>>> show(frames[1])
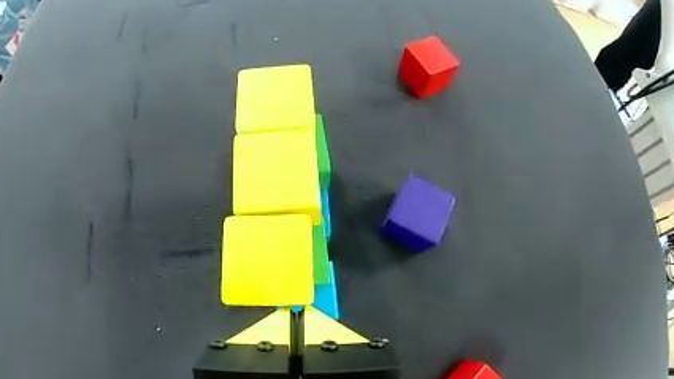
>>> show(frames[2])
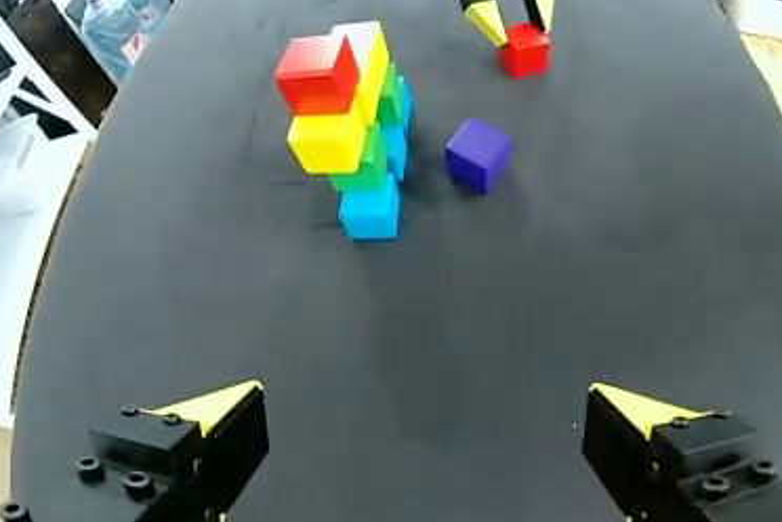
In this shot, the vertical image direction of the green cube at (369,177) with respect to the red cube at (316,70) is down.
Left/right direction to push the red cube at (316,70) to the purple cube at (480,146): right.
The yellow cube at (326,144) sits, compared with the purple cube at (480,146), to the left in the photo.
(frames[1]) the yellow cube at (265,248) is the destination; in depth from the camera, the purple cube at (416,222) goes closer
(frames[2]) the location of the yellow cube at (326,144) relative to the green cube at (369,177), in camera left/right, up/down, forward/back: 0.016 m left, 0.013 m up and 0.038 m back
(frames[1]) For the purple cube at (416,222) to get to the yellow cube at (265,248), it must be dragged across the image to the left.
